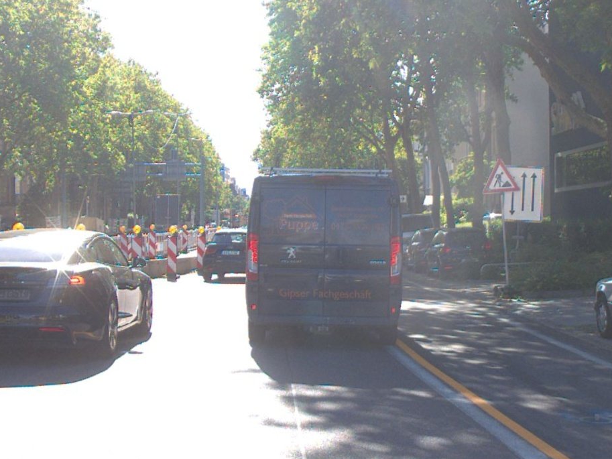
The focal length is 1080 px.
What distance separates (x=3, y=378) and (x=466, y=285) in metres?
18.8

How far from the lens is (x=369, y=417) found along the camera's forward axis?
8859mm

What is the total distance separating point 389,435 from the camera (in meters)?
8.20

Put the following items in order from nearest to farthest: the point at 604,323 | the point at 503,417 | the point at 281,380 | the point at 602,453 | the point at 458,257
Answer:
the point at 602,453 → the point at 503,417 → the point at 281,380 → the point at 604,323 → the point at 458,257

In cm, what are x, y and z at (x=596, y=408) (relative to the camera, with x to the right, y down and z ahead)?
(259, 152, 964)

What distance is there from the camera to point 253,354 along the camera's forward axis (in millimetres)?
13319

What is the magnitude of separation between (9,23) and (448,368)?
4075 centimetres

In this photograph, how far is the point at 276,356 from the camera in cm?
1304

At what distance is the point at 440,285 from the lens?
28.9 m

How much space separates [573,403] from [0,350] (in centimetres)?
596

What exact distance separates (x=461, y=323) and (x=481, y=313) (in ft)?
7.42

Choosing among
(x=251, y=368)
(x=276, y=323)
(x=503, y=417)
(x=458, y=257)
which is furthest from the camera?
(x=458, y=257)

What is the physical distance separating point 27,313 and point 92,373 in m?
0.90

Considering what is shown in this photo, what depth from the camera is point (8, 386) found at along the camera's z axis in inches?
409

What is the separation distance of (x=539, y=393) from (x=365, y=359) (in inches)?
116

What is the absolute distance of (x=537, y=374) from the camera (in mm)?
11946

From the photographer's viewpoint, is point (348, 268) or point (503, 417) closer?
point (503, 417)

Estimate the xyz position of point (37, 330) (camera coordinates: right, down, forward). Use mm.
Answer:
(-2781, 995, 11237)

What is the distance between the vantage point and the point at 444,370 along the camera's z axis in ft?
39.2

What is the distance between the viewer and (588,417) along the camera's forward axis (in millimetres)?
9139

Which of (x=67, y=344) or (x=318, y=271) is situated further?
(x=318, y=271)

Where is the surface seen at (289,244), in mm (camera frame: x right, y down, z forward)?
(-211, 184, 13525)

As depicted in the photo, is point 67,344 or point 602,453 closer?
point 602,453
